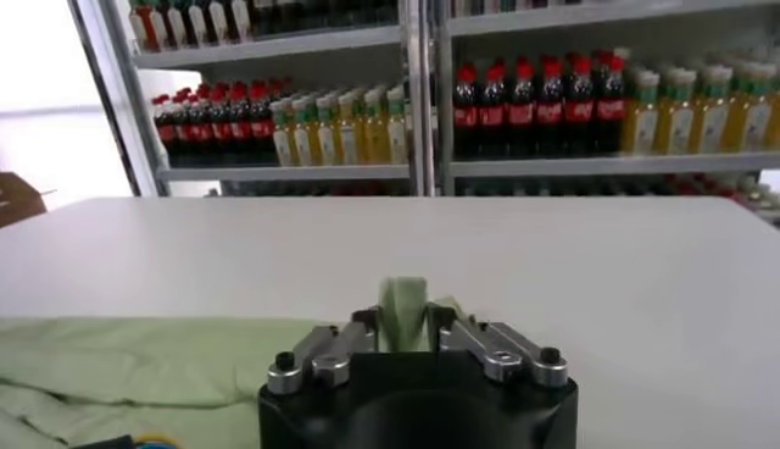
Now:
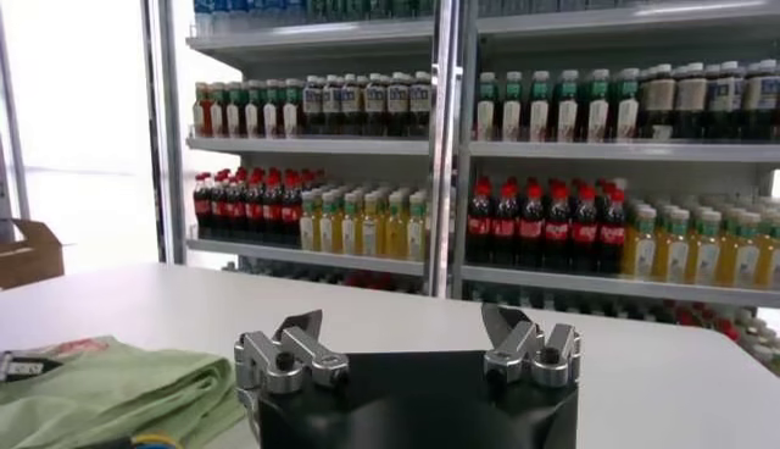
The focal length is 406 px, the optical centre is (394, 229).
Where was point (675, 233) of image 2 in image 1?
[679, 100]
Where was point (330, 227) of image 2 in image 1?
[306, 138]
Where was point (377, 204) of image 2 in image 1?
[352, 106]
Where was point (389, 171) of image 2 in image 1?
[363, 67]
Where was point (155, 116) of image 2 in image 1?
[87, 35]
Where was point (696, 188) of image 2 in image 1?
[705, 46]
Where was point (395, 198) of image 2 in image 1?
[371, 97]
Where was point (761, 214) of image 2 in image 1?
[776, 65]
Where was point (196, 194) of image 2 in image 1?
[158, 120]
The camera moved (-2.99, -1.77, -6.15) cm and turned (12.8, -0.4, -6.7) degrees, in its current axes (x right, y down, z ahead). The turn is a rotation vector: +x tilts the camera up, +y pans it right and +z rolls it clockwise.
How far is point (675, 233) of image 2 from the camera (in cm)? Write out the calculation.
Same point in image 1: (679, 100)
Lens distortion: small
Without the rotation = (679, 100) rotated by (-12.8, 0.4, 6.7) degrees = (681, 227)
Disparity in x = 681 - 675 = 6 px, too small to triangulate
Depth: about 102.4 cm
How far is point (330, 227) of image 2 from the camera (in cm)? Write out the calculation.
Same point in image 1: (306, 138)
Lens distortion: small
Without the rotation = (306, 138) rotated by (-12.8, 0.4, 6.7) degrees = (317, 221)
Disparity in x = 317 - 330 = -13 px
Pixels from centre = 317 - 394 = -77 px
Depth = (focal length * move right - pixels from centre * move ahead) / disparity = (406 * (-2.99) - (-77) * (-6.15)) / (-13) = (-1213.94 - 473.55) / (-13) = -1687.49 / (-13) = 129.8 cm
